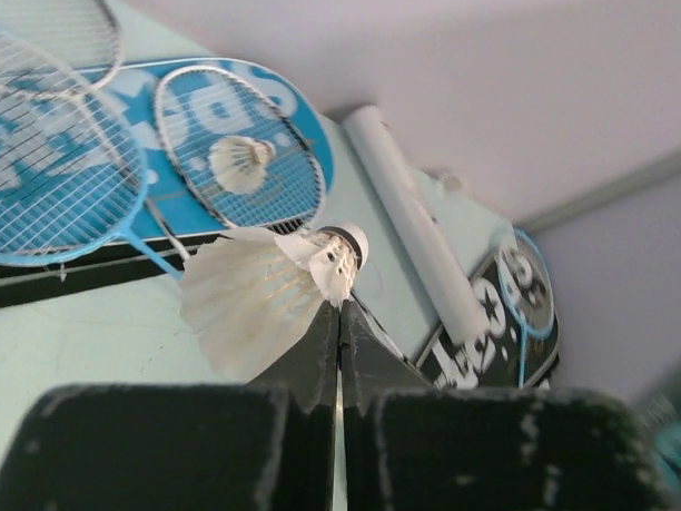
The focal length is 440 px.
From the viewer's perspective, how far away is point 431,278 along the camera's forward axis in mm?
659

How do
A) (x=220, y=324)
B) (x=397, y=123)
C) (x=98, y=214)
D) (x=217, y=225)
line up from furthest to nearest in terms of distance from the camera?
(x=397, y=123), (x=217, y=225), (x=98, y=214), (x=220, y=324)

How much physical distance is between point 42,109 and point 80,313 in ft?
0.646

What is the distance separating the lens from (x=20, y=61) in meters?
0.408

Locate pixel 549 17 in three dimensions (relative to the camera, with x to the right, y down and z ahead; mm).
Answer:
(276, -315, 566)

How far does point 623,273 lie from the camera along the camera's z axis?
86.0 centimetres

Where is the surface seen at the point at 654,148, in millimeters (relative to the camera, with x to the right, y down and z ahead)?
(593, -202, 804)

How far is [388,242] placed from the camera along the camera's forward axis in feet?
2.251

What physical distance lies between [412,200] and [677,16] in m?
0.420

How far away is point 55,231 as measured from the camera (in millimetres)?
367

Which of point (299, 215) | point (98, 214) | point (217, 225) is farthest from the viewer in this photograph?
point (299, 215)

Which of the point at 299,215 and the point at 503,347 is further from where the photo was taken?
the point at 503,347

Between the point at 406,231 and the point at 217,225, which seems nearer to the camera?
the point at 217,225

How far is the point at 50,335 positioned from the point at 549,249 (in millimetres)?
975

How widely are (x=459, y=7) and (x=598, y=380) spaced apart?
0.728 meters

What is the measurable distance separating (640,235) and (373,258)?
59.0 cm

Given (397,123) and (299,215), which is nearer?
(299,215)

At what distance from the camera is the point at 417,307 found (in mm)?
672

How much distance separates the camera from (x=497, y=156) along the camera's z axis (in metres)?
0.819

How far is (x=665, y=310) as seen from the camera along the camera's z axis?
30.96 inches

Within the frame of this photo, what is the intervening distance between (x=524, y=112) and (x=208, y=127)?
0.513m

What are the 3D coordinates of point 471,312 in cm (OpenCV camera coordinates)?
(19.5, 8.4, 64.3)

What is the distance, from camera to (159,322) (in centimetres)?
41.6
